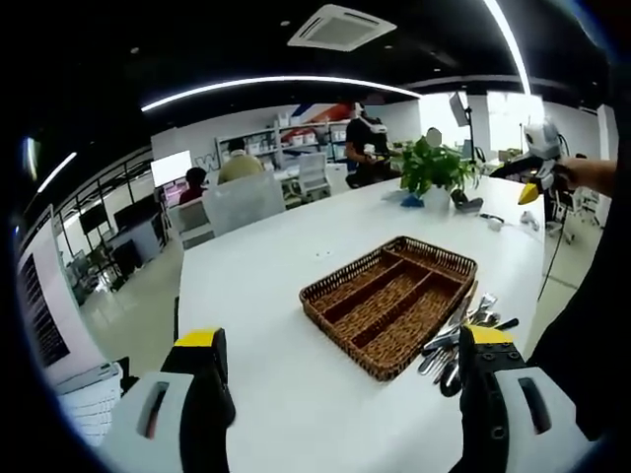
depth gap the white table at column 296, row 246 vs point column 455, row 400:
540 mm
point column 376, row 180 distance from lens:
1657 mm
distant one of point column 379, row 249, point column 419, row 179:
point column 419, row 179
